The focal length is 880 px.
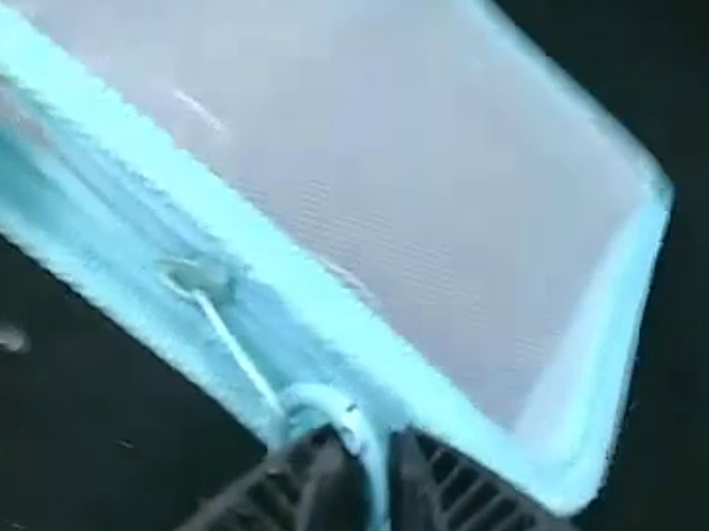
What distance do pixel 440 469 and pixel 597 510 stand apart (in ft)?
0.500

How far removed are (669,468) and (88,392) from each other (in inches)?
6.90

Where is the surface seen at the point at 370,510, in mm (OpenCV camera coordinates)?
(2, 37, 131)

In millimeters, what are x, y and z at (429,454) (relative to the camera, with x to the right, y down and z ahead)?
(11, 27, 124)

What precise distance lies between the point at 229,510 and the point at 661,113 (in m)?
0.259

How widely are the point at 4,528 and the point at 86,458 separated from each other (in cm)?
2.7

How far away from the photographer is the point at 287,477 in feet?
0.381

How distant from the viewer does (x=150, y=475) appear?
25.3cm

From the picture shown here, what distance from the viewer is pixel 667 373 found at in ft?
0.890

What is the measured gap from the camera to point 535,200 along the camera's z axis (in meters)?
0.289

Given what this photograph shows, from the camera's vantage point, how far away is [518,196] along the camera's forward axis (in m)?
0.289

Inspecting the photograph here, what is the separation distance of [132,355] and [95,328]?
0.014 meters

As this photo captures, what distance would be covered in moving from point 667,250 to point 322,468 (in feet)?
0.677

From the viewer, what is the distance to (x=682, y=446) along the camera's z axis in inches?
10.31

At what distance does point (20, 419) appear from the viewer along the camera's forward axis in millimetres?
260

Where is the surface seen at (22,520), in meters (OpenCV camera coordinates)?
(-0.091, 0.070, 0.248)

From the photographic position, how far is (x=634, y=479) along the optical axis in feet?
0.844

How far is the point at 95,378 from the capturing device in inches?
10.45
